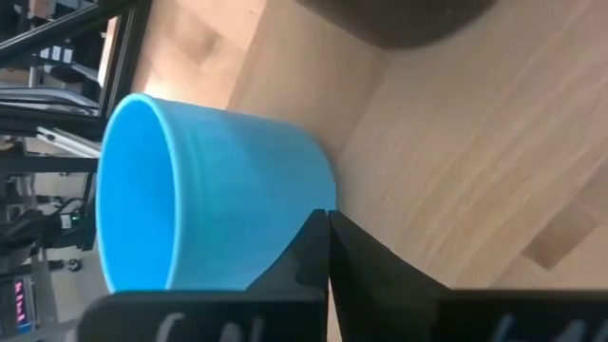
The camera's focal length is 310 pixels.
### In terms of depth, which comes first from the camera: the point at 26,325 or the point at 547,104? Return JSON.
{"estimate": "point at 547,104"}

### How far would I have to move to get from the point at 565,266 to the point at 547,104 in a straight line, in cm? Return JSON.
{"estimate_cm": 7.7}

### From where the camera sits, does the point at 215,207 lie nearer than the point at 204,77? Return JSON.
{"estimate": true}

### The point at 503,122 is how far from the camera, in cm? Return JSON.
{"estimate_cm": 11.4}

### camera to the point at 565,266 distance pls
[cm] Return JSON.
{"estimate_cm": 13.4}

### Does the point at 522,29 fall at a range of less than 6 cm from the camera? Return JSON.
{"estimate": false}

